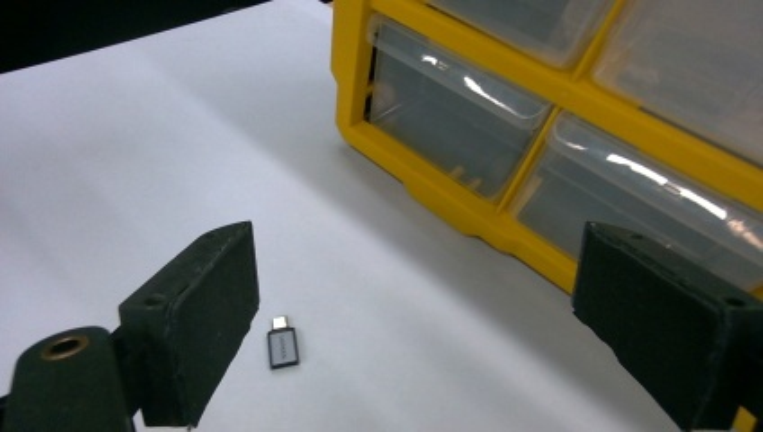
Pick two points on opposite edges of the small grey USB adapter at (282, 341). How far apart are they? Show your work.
True size ≈ 2.6 cm
Edges: (280, 317), (284, 365)
Size in pixels = √((284 − 280)² + (365 − 317)²) = 48 px
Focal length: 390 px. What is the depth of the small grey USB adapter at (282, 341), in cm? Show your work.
Depth = focal length × true size / size in pixels = 390 × 2.6 / 48 = 21.1 cm
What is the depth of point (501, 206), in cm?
24.1
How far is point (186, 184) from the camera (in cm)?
26.1
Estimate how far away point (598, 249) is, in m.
0.087
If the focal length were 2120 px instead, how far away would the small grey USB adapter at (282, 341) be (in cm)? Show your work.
Depth = focal length × true size / size in pixels = 2120 × 2.6 / 48 = 114.8 cm
